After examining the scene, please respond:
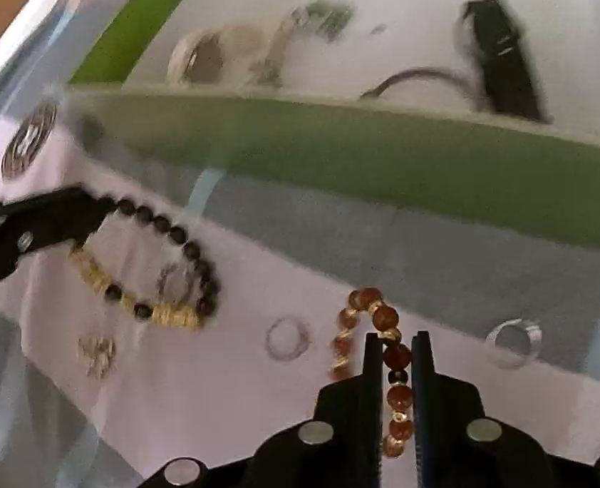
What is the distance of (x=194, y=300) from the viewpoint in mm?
212

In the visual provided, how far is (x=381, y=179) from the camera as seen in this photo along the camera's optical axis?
6.58 inches

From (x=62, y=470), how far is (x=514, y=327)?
0.256 meters

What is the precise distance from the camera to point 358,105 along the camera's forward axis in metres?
0.125

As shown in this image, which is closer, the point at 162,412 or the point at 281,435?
the point at 281,435

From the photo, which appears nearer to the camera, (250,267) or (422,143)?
(422,143)

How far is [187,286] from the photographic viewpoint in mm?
217

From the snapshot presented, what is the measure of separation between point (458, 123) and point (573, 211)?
0.057 metres

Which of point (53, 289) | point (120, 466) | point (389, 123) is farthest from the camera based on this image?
point (53, 289)

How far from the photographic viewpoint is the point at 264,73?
0.230 metres

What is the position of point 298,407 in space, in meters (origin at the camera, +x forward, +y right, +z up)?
(0.173, -0.003, -0.067)

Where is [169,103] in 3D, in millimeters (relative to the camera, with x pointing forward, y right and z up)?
(172, -57, 57)

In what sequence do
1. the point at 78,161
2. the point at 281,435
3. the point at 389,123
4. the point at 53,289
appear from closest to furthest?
1. the point at 281,435
2. the point at 389,123
3. the point at 53,289
4. the point at 78,161

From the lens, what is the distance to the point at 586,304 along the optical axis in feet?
0.464

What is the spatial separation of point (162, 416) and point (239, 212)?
0.108 metres

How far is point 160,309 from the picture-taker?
8.17 inches

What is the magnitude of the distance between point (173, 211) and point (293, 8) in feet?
0.510

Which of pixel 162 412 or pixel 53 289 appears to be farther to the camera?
pixel 53 289

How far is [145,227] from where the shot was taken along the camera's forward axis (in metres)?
0.244

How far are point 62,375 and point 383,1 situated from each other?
0.992 feet

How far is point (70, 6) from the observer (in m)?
0.436

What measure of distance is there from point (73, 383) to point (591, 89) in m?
0.323

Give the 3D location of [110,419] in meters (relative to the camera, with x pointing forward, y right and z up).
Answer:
(0.208, -0.106, -0.092)
